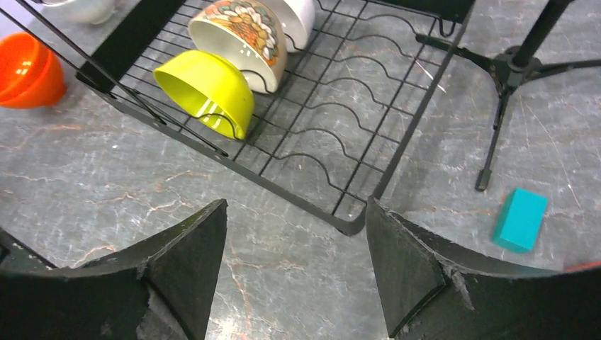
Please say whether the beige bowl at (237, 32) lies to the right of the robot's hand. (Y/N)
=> N.
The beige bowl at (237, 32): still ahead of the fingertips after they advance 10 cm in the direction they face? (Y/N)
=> Y.
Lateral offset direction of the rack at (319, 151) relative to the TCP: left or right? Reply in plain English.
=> That's right.
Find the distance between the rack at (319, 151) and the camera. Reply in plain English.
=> Around 35.2 cm.
